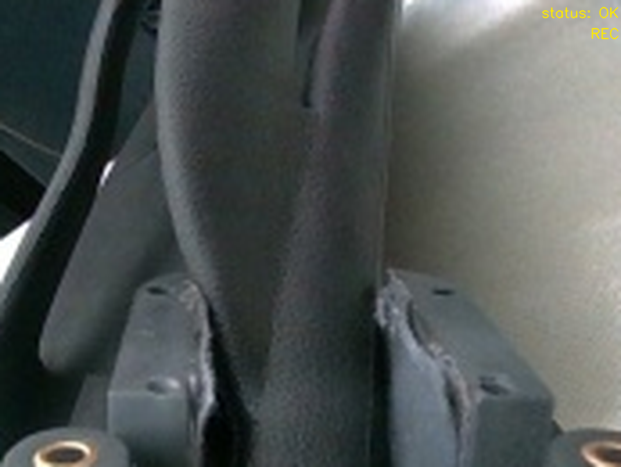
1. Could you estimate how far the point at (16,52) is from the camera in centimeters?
Around 150.3 cm.
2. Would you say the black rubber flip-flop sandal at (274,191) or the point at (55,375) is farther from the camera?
The point at (55,375).
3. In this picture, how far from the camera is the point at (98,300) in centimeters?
Around 16.9 cm.
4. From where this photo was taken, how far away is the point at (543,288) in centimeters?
Around 17.0 cm.
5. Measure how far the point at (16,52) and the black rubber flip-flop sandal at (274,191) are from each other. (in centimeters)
Around 154.4 cm.
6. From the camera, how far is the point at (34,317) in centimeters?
Around 16.7 cm.
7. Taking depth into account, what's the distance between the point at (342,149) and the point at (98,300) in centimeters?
Around 7.0 cm.
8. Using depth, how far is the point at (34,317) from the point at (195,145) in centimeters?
Around 7.8 cm.
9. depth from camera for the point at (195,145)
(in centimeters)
Around 11.2 cm.
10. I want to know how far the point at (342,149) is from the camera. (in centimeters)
Around 13.2 cm.
